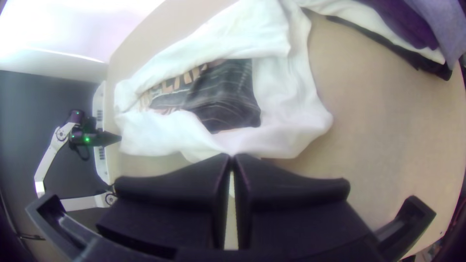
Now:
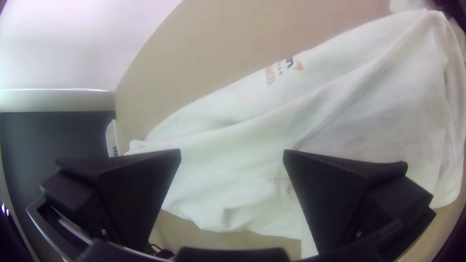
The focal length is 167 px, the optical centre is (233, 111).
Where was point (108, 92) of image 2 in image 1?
[101, 63]
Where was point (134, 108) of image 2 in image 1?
[125, 65]
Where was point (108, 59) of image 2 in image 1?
[110, 31]
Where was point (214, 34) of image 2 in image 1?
[185, 14]
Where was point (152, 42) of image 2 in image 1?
[148, 19]
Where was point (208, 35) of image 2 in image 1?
[182, 15]
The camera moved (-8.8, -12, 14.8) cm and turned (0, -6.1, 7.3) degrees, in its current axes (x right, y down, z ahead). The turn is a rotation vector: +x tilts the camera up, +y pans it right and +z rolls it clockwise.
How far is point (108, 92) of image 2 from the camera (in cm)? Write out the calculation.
Same point in image 1: (101, 63)
Lens distortion: too large to triangulate
Estimated depth ≈ 91.2 cm
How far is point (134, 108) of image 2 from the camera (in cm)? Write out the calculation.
Same point in image 1: (125, 65)
Lens distortion: too large to triangulate
Estimated depth ≈ 43.8 cm
